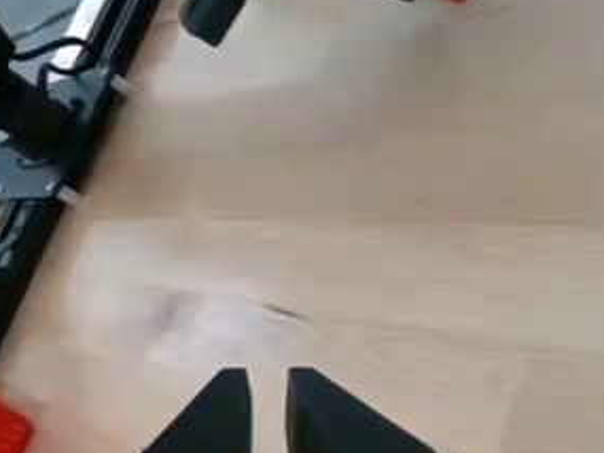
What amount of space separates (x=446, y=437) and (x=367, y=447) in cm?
19.4

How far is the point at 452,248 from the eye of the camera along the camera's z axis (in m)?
0.297

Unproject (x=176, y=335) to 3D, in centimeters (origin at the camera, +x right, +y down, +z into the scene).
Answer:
(-7.2, 6.2, 38.5)

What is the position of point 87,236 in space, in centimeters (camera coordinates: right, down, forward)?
(-16.3, 0.7, 50.7)

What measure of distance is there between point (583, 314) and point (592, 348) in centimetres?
1.3

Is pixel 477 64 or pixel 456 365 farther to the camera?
pixel 477 64

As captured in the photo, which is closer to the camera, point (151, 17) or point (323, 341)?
point (323, 341)

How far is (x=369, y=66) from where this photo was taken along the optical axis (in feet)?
1.281

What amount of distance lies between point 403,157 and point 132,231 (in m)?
0.212

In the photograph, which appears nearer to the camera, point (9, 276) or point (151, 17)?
point (9, 276)

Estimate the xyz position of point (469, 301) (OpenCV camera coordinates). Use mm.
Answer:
(65, 30, 280)

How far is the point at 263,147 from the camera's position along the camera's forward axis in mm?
417

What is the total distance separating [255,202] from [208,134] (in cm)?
9.0

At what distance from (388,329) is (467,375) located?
43 mm

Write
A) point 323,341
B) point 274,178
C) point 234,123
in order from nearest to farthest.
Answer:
point 323,341 < point 274,178 < point 234,123

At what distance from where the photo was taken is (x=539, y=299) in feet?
0.861

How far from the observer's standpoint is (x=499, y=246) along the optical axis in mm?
284

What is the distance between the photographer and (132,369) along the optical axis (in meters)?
0.396

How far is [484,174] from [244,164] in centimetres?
16.1

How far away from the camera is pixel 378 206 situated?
0.336 meters

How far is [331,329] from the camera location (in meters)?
0.316

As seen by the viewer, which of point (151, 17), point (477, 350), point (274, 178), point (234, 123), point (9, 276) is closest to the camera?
point (477, 350)

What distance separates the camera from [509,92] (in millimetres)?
319
